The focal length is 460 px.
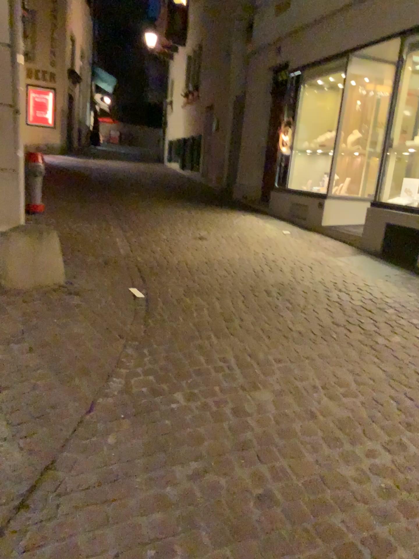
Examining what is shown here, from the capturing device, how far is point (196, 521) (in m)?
1.62

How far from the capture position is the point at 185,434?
81.9 inches

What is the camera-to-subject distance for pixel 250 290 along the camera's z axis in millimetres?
3910

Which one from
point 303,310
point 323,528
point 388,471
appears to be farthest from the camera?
point 303,310

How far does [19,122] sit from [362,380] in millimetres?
3028

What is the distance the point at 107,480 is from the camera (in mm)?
1823

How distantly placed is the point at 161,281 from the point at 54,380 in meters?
1.68

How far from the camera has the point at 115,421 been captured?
7.15 ft

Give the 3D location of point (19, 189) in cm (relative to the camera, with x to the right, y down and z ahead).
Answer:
(-149, -65, 365)

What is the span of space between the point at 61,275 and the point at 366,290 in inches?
101

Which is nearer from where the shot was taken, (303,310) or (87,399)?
(87,399)

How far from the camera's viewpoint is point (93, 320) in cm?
316

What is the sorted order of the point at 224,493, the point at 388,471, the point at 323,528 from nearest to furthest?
the point at 323,528 → the point at 224,493 → the point at 388,471

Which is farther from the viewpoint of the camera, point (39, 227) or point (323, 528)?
point (39, 227)

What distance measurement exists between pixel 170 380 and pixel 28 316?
1181mm

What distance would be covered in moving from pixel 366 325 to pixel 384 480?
1.58 m

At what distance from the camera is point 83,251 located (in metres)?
4.63

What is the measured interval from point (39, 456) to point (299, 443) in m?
1.11

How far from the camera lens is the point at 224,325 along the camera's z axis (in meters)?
3.21

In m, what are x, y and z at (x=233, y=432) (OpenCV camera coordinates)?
(0.11, 0.72, 2.09)

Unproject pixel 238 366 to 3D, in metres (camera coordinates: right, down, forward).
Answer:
(0.17, 0.54, 2.68)

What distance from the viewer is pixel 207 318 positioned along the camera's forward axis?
3.31m

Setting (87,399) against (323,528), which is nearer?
(323,528)
